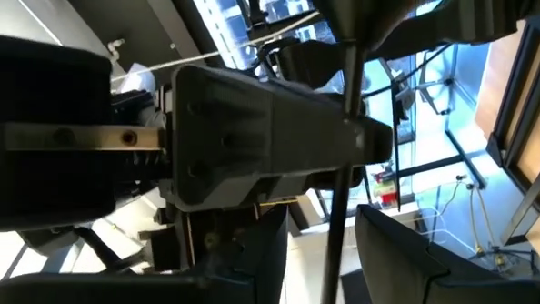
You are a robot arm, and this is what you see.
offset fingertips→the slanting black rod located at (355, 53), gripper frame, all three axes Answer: right 0.008 m; up 0.057 m; back 0.005 m
